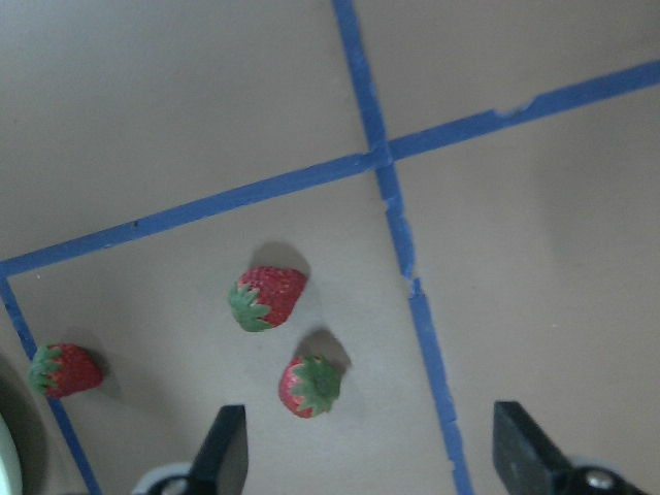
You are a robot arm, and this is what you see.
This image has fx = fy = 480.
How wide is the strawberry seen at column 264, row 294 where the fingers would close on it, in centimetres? 3.1 centimetres
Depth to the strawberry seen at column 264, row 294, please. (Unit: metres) 0.233 metres
